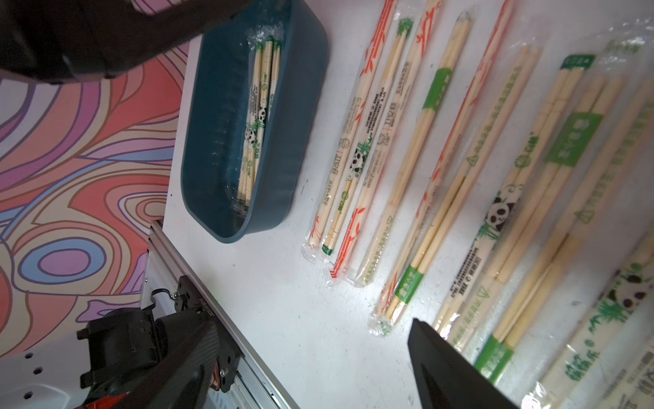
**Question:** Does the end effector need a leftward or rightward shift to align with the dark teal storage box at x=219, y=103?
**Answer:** left

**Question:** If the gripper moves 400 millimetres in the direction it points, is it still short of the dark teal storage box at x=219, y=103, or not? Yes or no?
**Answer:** no

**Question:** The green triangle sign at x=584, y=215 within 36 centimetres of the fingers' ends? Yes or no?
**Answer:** yes

